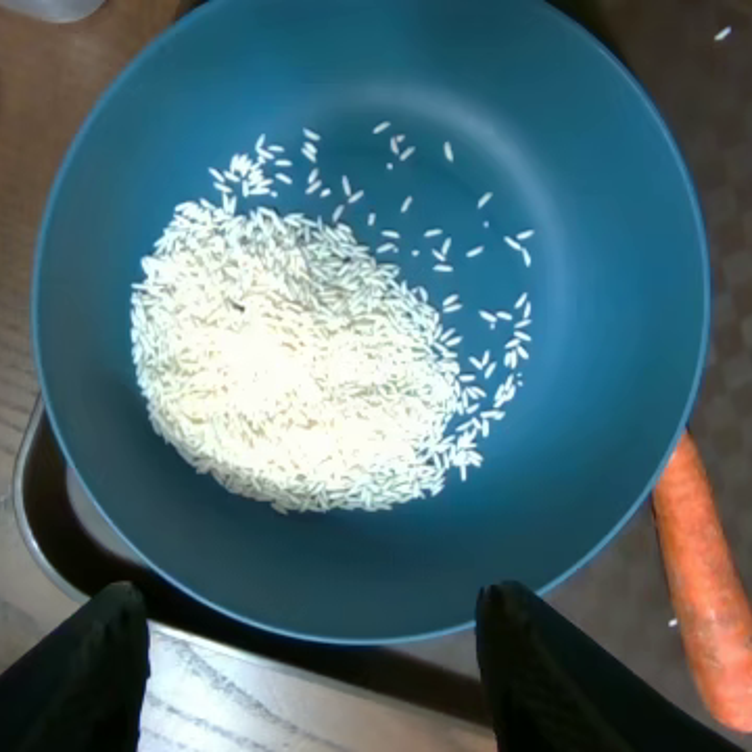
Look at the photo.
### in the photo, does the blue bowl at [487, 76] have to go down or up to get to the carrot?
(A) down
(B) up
A

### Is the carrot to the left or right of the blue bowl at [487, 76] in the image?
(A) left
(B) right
B

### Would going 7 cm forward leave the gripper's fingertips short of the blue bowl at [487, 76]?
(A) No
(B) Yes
B

